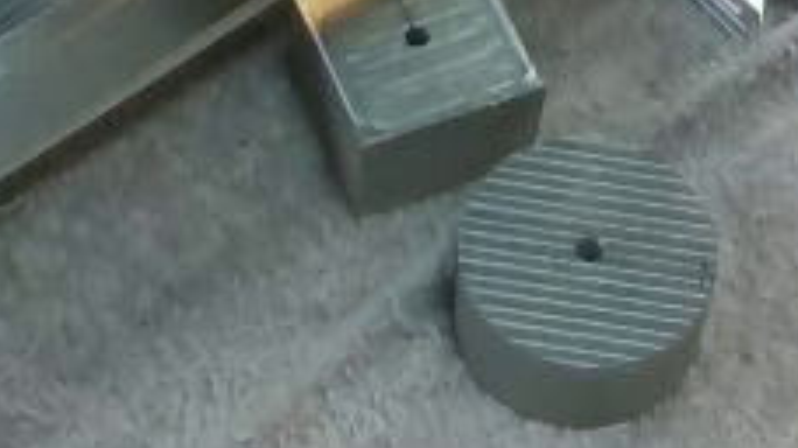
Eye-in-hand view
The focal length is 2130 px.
The round grey disc at (582, 246) measures 47 mm across.
The straight-line distance between the grey square block at (428, 92) and the round grey disc at (582, 246) is 43 mm.
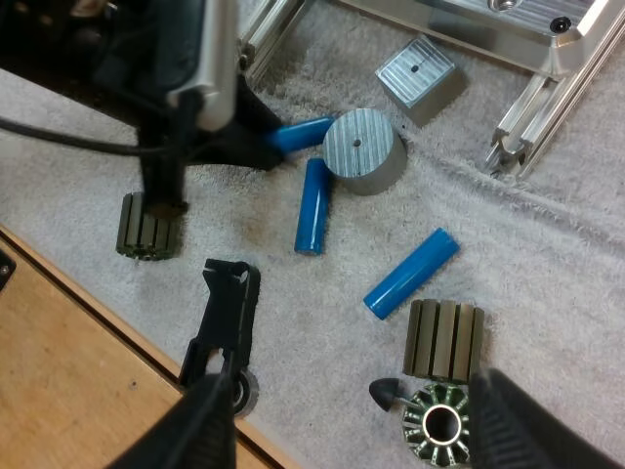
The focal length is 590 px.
The glossy bright blue cylinder at (307, 134) measures 17 mm across.
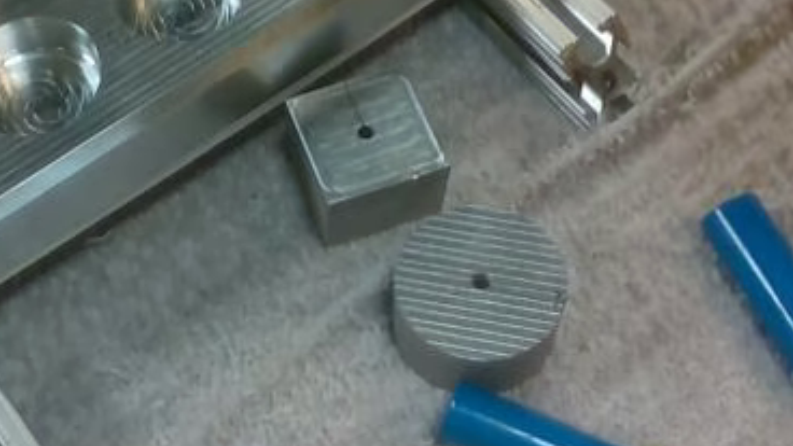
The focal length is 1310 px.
The round ribbed metal disc at (479, 270) measures 47 mm across.
